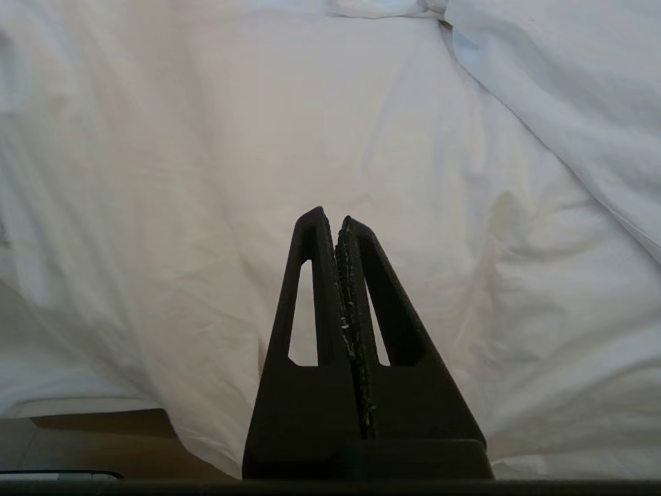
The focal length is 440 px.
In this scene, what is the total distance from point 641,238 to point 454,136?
5.53 inches

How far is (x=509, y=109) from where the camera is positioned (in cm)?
34.9

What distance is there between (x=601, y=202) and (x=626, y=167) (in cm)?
2.6

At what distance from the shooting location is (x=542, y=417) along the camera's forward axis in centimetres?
32.9

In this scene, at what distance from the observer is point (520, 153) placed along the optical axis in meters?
0.33

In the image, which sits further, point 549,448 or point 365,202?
point 549,448

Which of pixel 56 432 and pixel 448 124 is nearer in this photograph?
pixel 448 124

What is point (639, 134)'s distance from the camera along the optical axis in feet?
0.99

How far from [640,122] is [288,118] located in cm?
24.7

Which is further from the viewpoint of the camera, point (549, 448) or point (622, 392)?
point (549, 448)

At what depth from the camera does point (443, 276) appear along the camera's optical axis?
1.017 ft

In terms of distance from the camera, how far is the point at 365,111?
36.2 centimetres

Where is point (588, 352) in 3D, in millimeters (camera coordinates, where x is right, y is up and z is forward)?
(175, -71, 312)

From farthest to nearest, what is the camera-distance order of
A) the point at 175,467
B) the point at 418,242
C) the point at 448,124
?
1. the point at 175,467
2. the point at 448,124
3. the point at 418,242

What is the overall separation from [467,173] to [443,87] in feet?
0.31

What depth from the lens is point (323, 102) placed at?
1.205ft

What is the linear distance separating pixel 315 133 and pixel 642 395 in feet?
0.98

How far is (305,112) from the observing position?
0.36 metres

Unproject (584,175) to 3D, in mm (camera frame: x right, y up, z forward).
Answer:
(174, 50, 315)

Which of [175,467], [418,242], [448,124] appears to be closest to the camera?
[418,242]

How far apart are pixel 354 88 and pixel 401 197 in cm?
11.6

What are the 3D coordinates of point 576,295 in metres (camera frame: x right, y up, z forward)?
(0.167, -0.033, 0.311)

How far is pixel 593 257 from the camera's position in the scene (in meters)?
0.31
